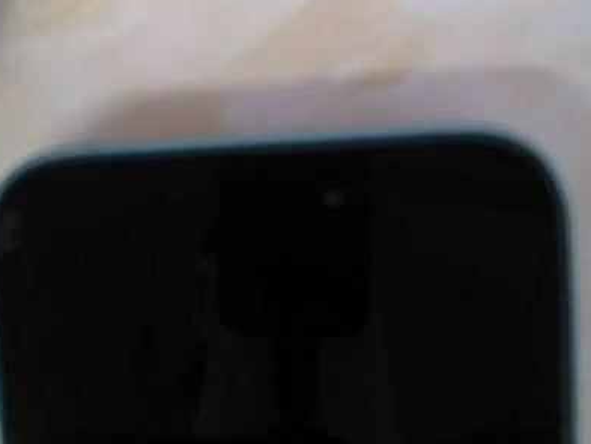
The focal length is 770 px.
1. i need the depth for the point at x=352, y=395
9.3 cm
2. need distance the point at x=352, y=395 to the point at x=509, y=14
5.5 cm
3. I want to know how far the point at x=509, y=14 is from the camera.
10.1 cm
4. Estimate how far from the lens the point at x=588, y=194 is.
10.2 cm
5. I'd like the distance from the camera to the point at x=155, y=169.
9.3 cm
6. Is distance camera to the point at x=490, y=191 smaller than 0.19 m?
yes
